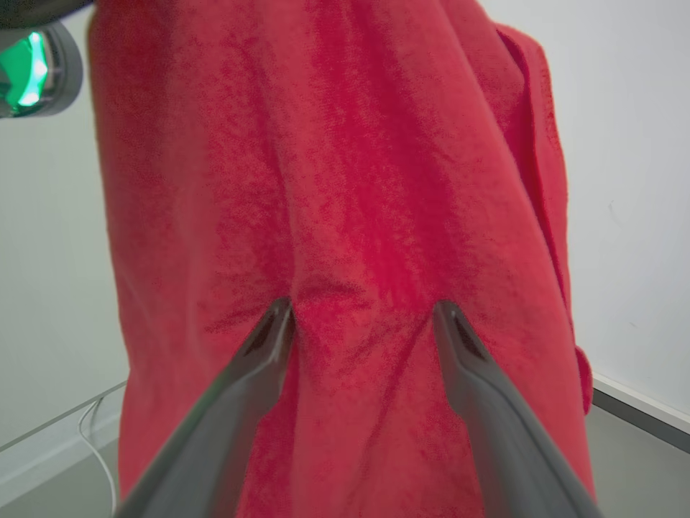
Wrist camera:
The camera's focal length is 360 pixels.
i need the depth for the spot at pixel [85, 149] 51.7 centimetres.
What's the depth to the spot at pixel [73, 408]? 61.2 centimetres.
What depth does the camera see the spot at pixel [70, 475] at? 58.1 centimetres.
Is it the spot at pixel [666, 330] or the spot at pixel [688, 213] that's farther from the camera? The spot at pixel [666, 330].
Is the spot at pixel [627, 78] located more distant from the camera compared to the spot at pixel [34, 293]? No.
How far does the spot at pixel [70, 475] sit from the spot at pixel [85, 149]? 52.5 centimetres.
